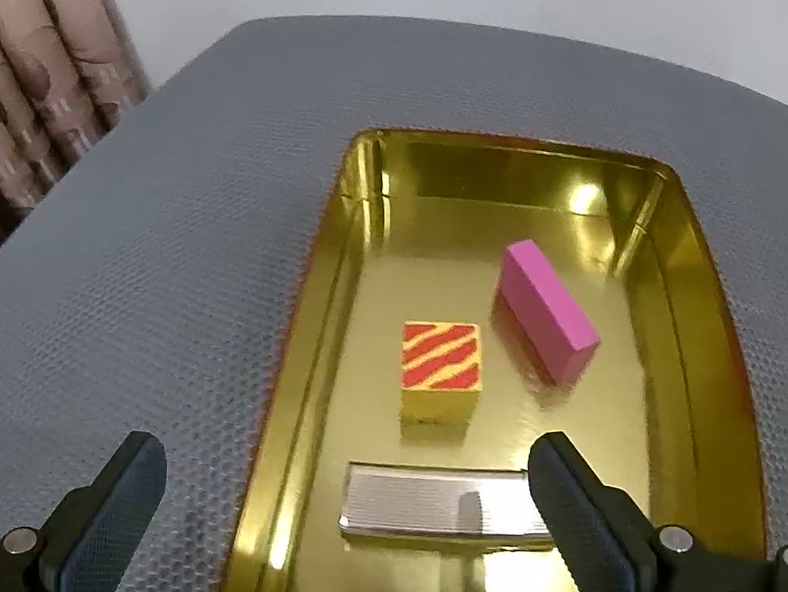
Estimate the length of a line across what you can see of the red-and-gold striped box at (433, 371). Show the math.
Real span: about 2.6 cm
Edge pixels: (401, 371), (480, 373)
Span in the image = sqrt((480 - 401)^2 + (373 - 371)^2) = 79 px
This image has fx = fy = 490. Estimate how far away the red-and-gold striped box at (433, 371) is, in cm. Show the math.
Depth = focal length * real span / span in the image = 490 * 2.6 / 79 = 16.1 cm
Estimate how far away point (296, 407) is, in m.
0.166
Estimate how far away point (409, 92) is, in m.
0.330
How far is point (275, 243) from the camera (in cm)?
25.4
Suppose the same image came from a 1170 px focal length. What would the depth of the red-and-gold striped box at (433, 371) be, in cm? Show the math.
Depth = focal length * real span / span in the image = 1170 * 2.6 / 79 = 38.5 cm
